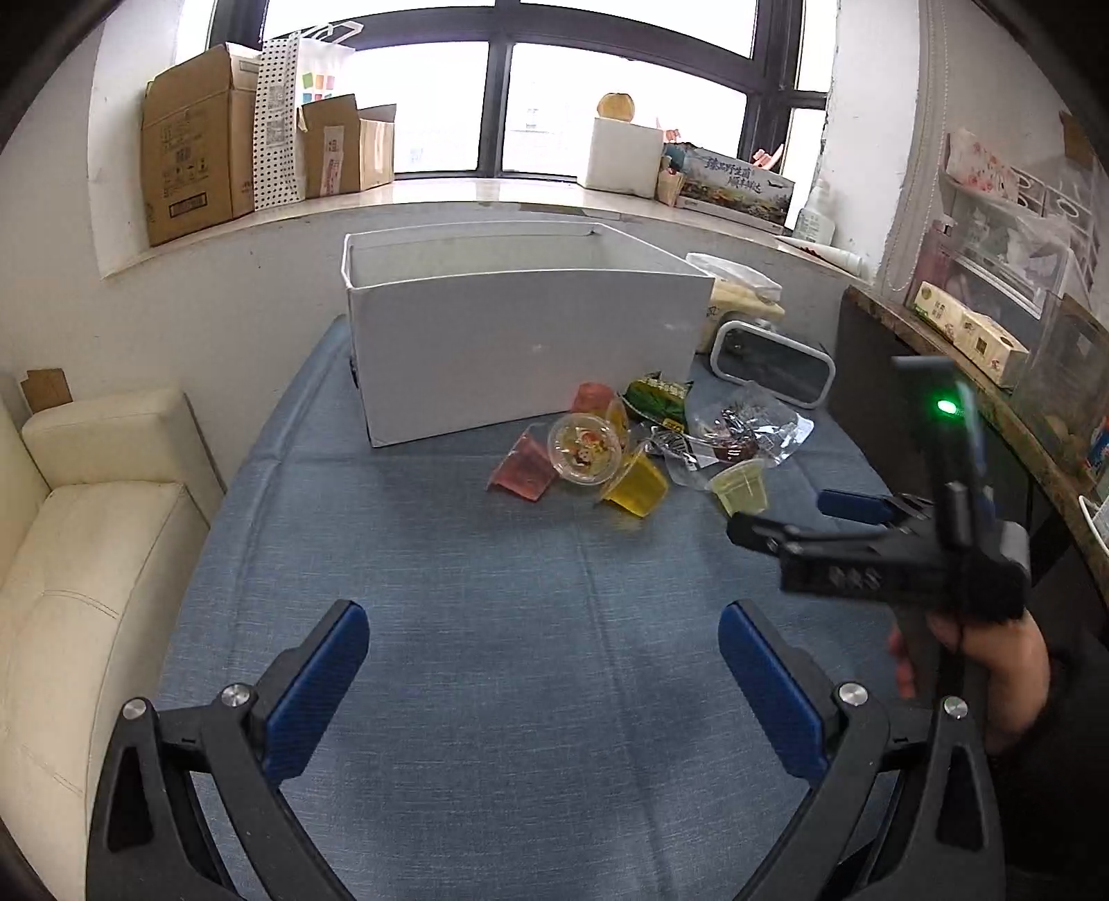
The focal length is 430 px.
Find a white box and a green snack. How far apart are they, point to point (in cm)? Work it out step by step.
White box: pixel (475, 324), depth ~ 25.9 cm
Green snack: pixel (656, 398), depth ~ 33.4 cm
Gap across the image ~ 13.9 cm
Depth gap = 33.4 - 25.9 = 7.5 cm
Total distance = sqrt(gap across the image**2 + depth gap**2) = sqrt(13.9**2 + 7.5**2) = 15.8 cm
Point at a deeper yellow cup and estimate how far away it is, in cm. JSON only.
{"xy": [637, 486], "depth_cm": 26.0}
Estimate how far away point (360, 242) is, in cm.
34.8
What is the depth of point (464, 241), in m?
0.393
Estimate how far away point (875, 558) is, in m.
0.133
